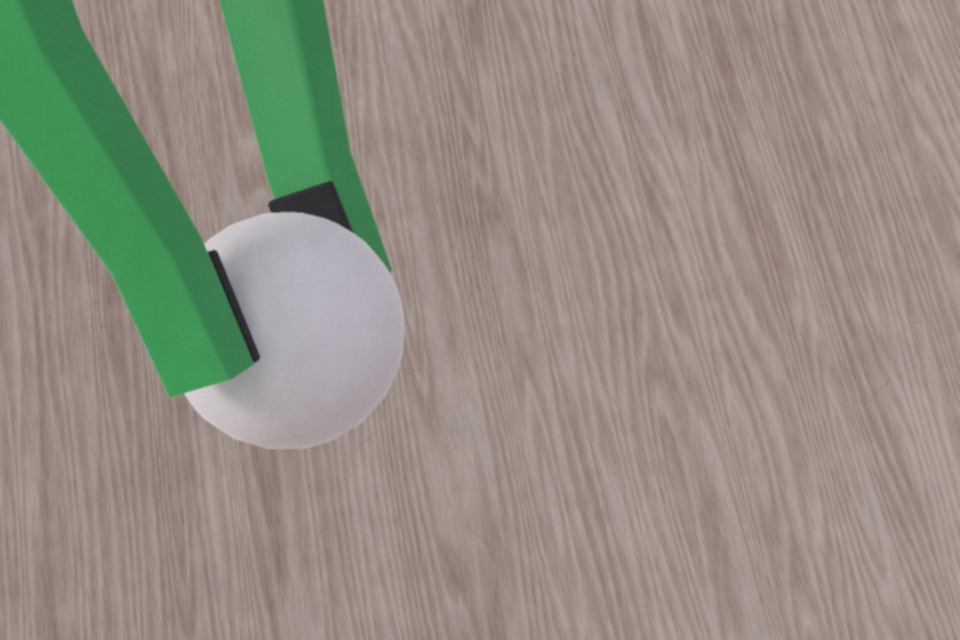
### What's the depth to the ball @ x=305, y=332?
Depth: 0.52 metres.

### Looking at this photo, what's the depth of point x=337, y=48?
I'd say 2.35 metres.

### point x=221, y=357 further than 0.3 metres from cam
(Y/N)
Y

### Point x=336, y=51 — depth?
It's about 2.35 metres away.

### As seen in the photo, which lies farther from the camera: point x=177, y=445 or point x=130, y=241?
I'd go with point x=177, y=445.

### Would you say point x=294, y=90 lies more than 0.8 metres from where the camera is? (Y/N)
N

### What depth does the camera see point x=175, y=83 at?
Around 2.32 metres.

